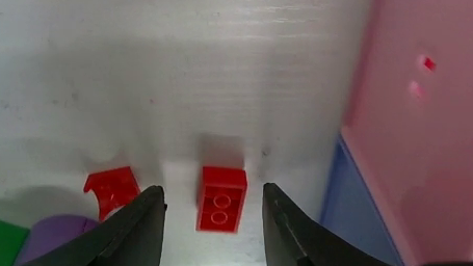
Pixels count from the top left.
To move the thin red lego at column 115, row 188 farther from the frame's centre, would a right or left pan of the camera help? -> Right.
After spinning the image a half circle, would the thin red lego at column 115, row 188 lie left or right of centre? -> Right.
